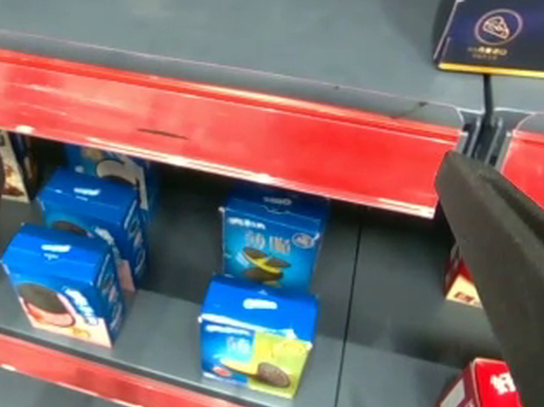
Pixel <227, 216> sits 0.55 m from the camera.
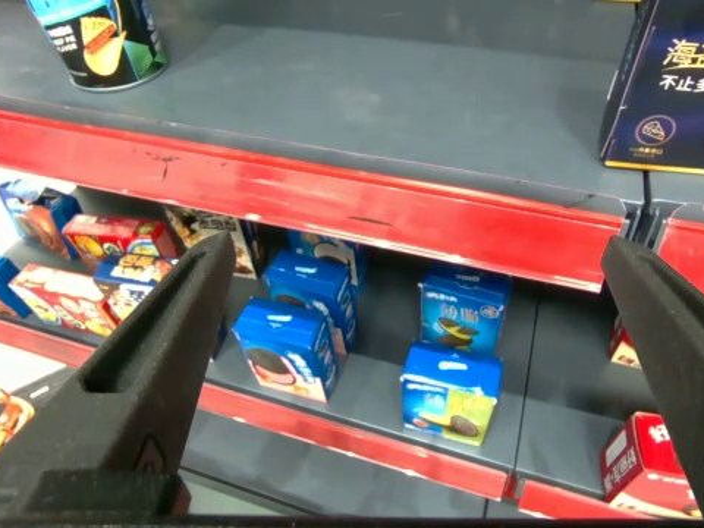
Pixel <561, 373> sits 0.59 m from the camera.
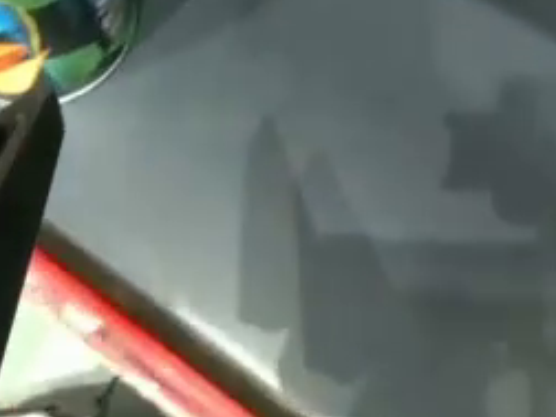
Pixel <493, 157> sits 0.23 m from the camera.
